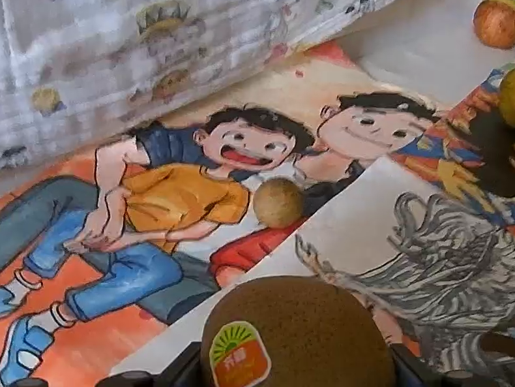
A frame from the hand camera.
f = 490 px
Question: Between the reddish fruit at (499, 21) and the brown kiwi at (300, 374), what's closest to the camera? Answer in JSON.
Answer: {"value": "brown kiwi"}

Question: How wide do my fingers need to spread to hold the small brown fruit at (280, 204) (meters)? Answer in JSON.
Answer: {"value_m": 0.027}

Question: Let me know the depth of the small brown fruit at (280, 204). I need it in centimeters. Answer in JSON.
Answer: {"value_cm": 24.7}

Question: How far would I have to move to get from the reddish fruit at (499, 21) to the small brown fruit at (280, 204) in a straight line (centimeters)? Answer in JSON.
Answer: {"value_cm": 43.7}

